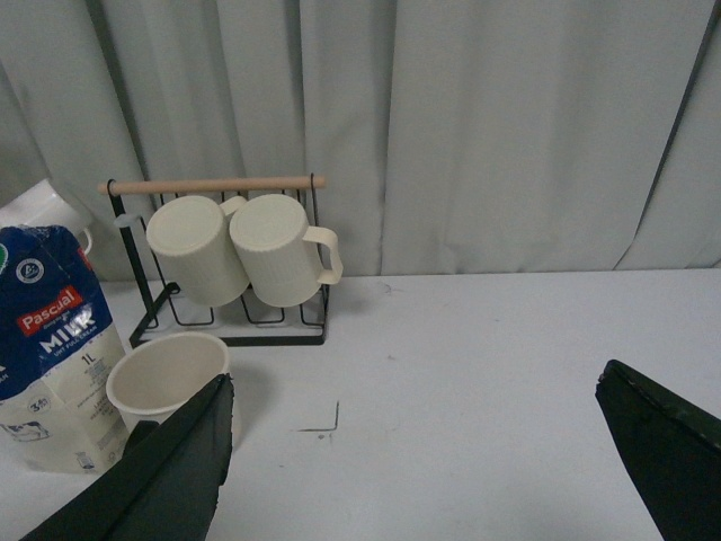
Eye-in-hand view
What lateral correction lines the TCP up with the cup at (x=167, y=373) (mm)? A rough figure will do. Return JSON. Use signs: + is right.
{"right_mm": -189}

